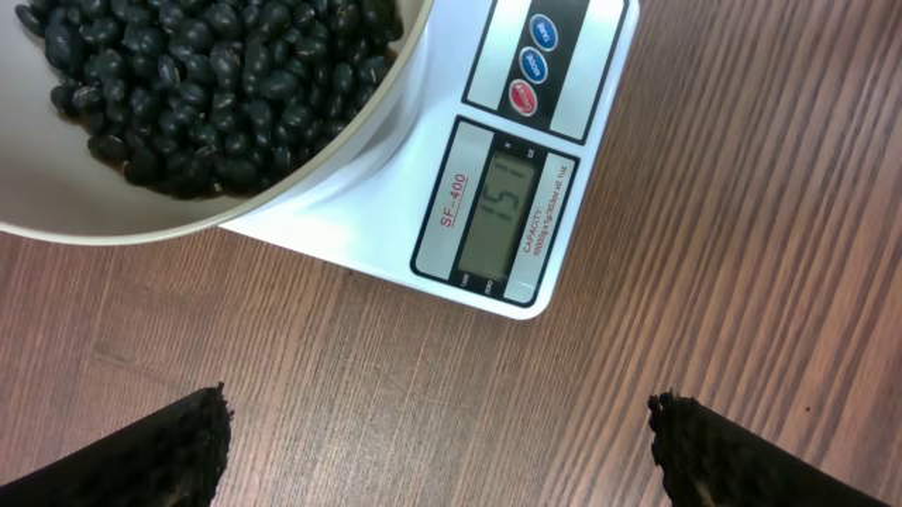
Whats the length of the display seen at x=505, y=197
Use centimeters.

5.1 centimetres

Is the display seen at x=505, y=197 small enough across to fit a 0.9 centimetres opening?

No

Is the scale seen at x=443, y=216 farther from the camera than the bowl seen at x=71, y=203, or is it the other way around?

The scale

